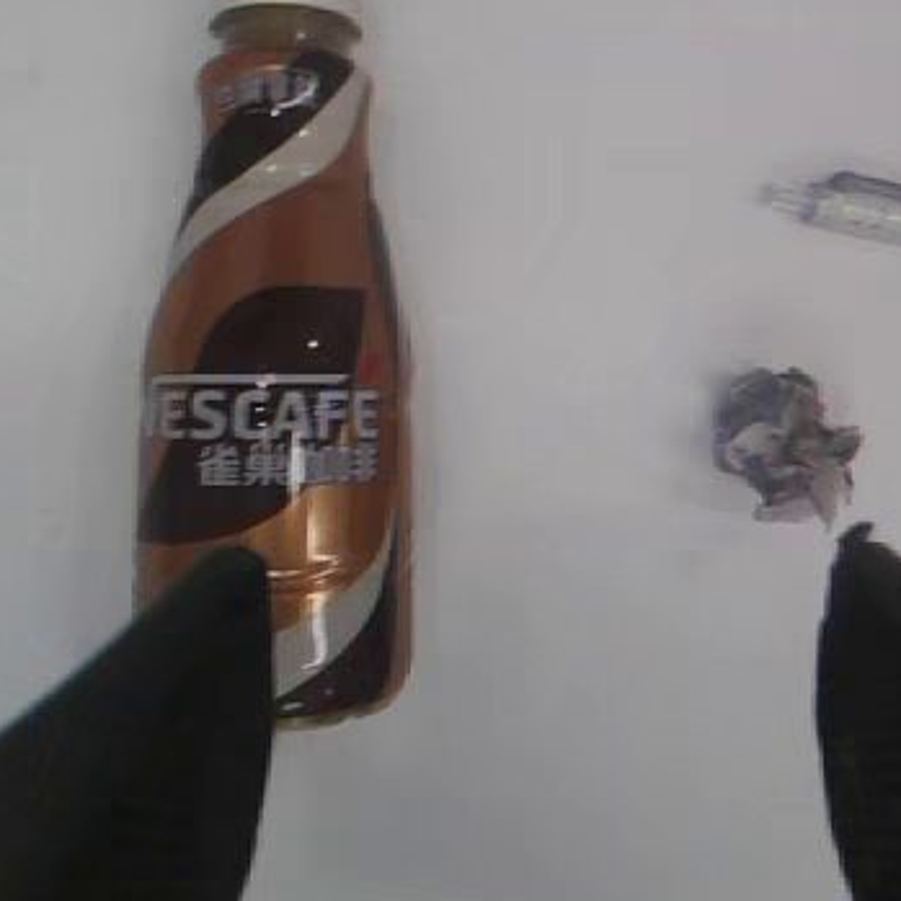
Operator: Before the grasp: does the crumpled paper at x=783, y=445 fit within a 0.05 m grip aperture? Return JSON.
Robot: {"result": true}
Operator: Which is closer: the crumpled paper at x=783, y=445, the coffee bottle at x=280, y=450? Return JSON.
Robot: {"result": "coffee bottle"}
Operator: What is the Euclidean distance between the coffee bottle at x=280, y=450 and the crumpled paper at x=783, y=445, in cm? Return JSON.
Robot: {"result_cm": 12.4}
